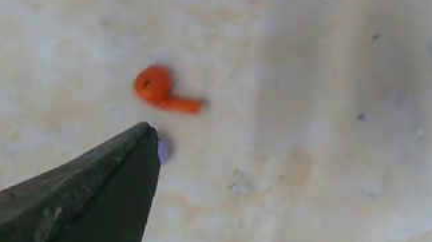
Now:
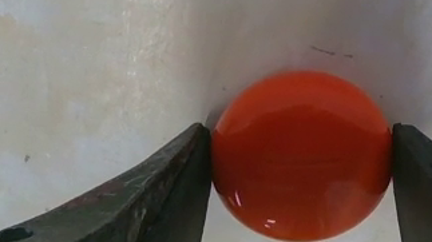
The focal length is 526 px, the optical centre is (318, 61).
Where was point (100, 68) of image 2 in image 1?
out of view
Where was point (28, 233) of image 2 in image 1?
on the gripper
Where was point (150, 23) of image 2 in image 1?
out of view
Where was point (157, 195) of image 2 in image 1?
on the gripper
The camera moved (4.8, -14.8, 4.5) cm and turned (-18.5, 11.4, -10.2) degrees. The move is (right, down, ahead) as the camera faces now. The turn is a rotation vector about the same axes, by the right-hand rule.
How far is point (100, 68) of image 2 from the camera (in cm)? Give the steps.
Same point in image 1: out of view, so can't triangulate
Depth by eye ≈ 14.2 cm
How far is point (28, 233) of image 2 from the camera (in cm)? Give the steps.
Same point in image 1: it moves with the camera, so can't triangulate
Depth by eye ≈ 7.3 cm
